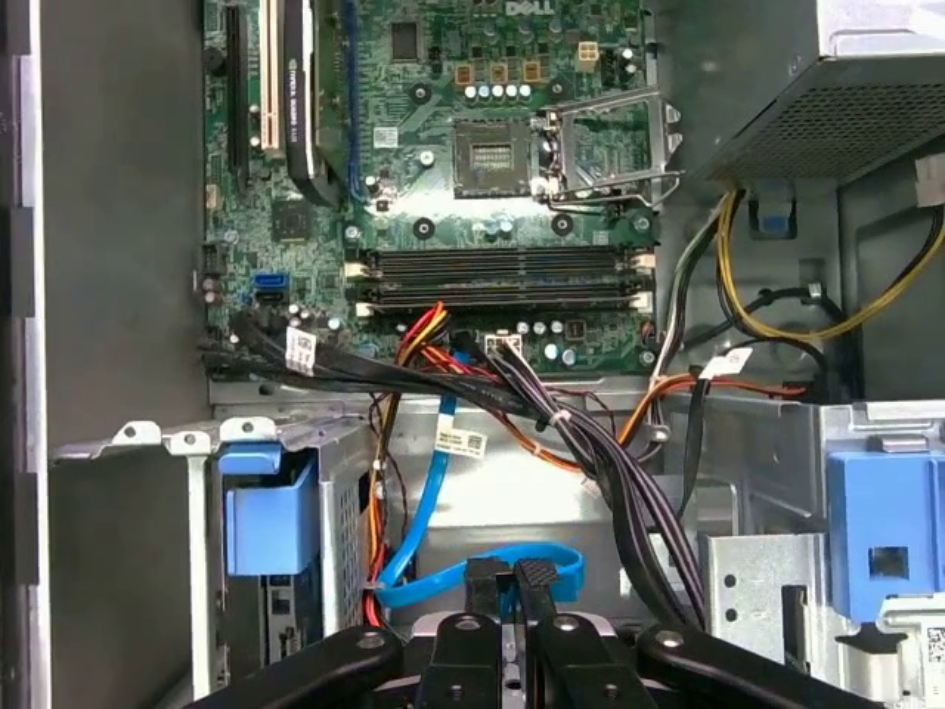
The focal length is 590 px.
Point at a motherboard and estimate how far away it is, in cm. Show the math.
Pixel: (415, 155)
Edge pixels: (207, 181), (659, 188)
Apparent size = sqrt((659 - 207)**2 + (188 - 181)**2) = 452 px
Physical size ~ 24.3 cm
Depth = focal length * physical size / apparent size = 590 * 24.3 / 452 = 31.7 cm
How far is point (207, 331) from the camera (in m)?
0.312
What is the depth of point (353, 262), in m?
0.300
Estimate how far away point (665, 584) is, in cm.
20.6
